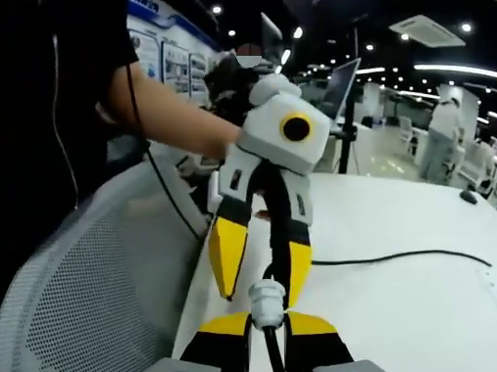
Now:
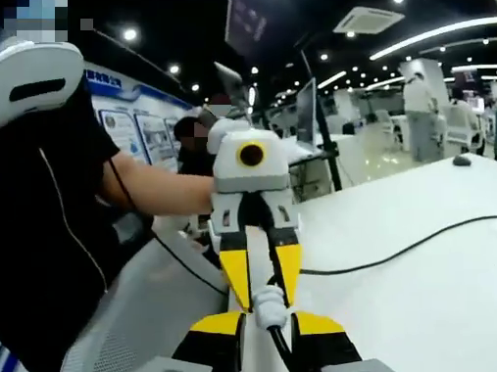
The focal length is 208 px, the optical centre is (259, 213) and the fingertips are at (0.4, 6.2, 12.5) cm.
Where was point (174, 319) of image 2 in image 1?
[144, 255]
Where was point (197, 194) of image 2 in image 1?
[213, 137]
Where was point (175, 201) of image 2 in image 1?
[186, 134]
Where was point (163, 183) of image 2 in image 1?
[179, 111]
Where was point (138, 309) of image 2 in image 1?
[107, 236]
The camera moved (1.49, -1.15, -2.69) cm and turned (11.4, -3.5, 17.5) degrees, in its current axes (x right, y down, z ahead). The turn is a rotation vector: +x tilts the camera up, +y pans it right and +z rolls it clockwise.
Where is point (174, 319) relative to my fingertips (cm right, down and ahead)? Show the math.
Same point in image 1: (144, 255)
Lens distortion: too large to triangulate
Depth ≈ 25.7 cm
Right of the camera ≈ -12.2 cm
Down from the camera ≈ 15.5 cm
From the fingertips = (right, down, depth) - fingertips = (-12.2, 15.5, 25.7) - (0.4, 6.2, 12.5) = (-12.6, 9.3, 13.2) cm
Would the fingertips close on that exact spot? no
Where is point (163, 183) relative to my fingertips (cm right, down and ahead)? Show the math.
Same point in image 1: (179, 111)
Lens distortion: too large to triangulate
Depth ≈ 31.1 cm
Right of the camera ≈ -15.6 cm
Down from the camera ≈ -4.9 cm
From the fingertips = (right, down, depth) - fingertips = (-15.6, -4.9, 31.1) - (0.4, 6.2, 12.5) = (-16.0, -11.1, 18.6) cm
Would the fingertips close on that exact spot? no
